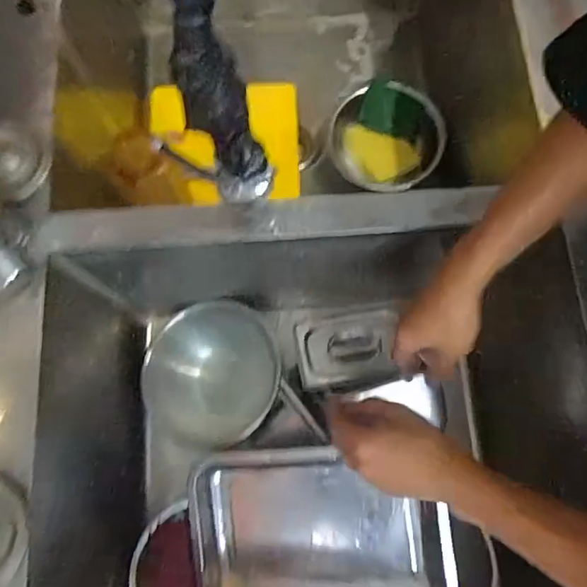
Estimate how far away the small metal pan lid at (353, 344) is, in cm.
73.6
